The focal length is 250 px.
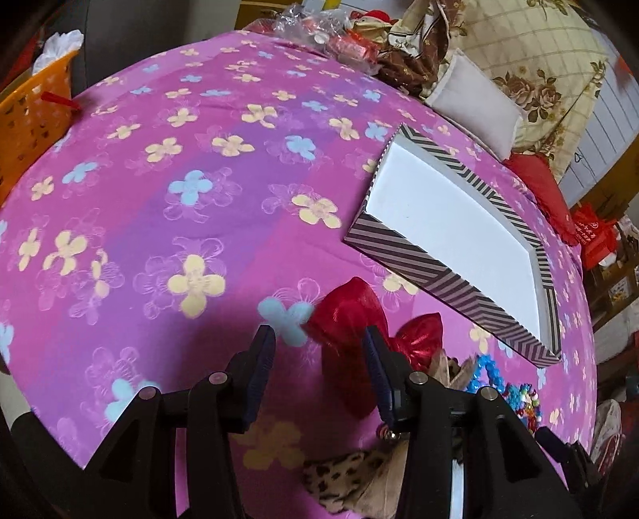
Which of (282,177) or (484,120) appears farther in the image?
(484,120)

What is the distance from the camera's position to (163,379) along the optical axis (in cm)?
11.1

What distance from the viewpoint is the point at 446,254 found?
0.768ft

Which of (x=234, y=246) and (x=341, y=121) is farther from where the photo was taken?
(x=341, y=121)

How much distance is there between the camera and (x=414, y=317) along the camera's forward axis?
0.186 meters

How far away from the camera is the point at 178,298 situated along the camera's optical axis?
136 millimetres

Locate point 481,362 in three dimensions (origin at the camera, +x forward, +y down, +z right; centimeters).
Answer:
(17.6, 8.5, 14.5)

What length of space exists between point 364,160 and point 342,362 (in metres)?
0.227

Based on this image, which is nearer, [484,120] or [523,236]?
[523,236]

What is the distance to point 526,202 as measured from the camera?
0.493m

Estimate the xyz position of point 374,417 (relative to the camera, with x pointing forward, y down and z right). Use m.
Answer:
(0.139, 0.099, 0.036)

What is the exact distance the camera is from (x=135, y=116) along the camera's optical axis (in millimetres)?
198

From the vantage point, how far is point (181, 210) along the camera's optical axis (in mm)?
164

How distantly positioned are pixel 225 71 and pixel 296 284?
1.366 feet

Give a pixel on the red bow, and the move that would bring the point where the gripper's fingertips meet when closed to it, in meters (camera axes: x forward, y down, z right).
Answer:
(348, 315), offset (0.009, -0.007, 0.016)

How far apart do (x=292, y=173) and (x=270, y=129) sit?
0.079m

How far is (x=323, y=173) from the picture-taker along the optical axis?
23.2 cm

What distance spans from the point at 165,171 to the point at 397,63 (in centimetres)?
85.4
